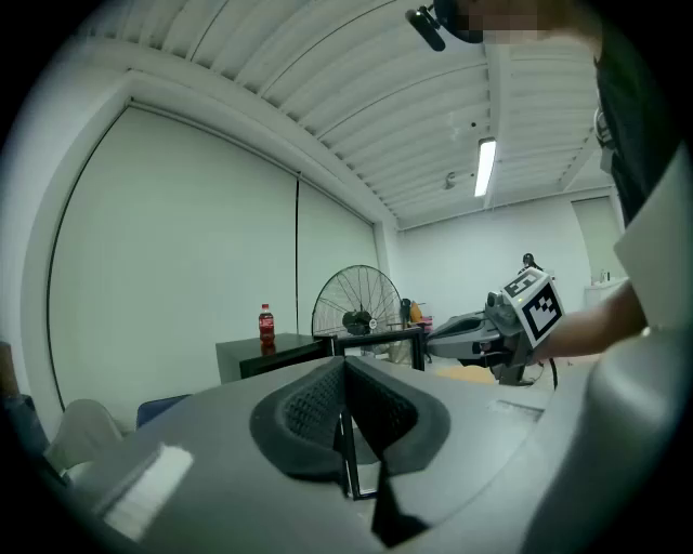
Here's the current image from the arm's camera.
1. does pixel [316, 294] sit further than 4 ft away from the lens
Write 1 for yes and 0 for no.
1
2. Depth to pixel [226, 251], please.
Roughly 3.0 ft.
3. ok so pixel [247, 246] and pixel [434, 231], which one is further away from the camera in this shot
I think pixel [434, 231].
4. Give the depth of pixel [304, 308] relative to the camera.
4.6 ft from the camera.
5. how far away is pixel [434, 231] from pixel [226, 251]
My estimate is 11.9 ft.
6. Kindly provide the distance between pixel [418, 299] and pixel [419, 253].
Roughly 3.2 ft.
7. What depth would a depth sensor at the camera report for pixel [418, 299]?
Maybe 10.9 ft.
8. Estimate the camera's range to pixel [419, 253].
Depth: 11.0 ft.
